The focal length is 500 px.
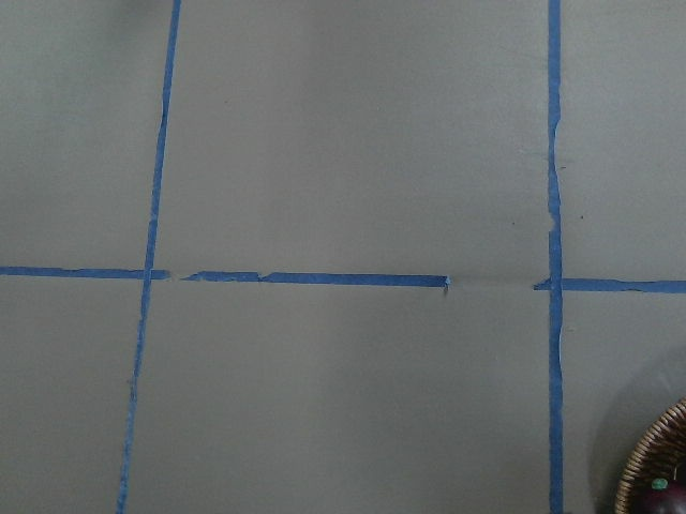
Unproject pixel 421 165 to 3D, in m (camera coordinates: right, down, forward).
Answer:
(0.072, -0.084, 0.461)

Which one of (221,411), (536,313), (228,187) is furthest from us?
(228,187)

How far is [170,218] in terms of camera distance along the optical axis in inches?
20.49

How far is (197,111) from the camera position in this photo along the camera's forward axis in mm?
533

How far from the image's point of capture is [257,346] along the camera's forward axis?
474 millimetres

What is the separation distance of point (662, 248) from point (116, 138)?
55.0cm

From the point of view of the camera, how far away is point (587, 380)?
1.304 ft

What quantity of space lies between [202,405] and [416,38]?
413mm

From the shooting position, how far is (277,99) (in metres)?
0.51

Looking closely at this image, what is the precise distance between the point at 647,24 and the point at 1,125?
27.82 inches

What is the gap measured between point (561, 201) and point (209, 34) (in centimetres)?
40.6

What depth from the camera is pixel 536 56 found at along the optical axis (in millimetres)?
449

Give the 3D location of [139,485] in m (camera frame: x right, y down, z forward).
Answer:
(-0.199, 0.224, 0.481)

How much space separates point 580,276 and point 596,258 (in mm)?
20

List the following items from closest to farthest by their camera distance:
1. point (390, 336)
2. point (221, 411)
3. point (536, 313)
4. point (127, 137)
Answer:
point (536, 313)
point (390, 336)
point (221, 411)
point (127, 137)

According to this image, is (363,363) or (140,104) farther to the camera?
(140,104)

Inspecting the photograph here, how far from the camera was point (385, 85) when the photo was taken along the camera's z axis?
0.48 meters

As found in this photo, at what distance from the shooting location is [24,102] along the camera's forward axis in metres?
0.60

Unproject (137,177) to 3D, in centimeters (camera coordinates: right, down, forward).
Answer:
(-22.5, -8.5, 54.0)

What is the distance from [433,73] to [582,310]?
0.25 m

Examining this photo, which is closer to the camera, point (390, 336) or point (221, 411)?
point (390, 336)

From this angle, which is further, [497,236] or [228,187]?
[228,187]

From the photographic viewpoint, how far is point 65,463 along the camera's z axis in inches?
19.89
